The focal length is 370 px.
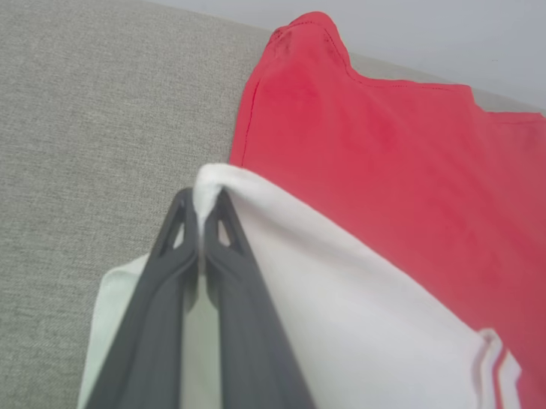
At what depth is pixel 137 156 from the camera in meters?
0.204

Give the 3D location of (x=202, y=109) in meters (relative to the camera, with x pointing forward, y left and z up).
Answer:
(0.247, 0.049, 0.066)

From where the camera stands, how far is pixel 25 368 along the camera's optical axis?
0.440 feet

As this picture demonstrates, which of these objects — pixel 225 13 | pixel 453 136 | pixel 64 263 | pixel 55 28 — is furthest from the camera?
pixel 225 13

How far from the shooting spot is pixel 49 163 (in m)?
0.182

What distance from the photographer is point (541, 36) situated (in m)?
0.584

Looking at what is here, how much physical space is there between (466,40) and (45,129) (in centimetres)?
60.7

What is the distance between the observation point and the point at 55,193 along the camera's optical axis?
17.4 cm

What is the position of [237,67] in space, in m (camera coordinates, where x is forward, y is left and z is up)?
(0.297, 0.029, 0.114)

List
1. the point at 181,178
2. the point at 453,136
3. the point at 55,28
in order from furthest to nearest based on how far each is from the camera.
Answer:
the point at 453,136, the point at 55,28, the point at 181,178

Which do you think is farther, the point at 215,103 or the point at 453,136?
the point at 453,136

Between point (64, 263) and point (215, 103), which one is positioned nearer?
point (64, 263)

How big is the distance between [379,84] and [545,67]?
46.1 cm

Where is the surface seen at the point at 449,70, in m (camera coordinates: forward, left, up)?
(0.617, -0.282, 0.216)

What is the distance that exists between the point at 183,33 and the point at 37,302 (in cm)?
24.9

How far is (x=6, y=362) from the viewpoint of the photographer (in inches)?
5.21

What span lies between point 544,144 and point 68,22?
0.441 m

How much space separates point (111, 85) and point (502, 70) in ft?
2.086

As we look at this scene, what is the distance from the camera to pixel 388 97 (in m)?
0.333

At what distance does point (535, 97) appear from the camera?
67.4 cm

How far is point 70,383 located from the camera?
138mm

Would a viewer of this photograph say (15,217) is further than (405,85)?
No

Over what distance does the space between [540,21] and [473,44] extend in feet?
0.307
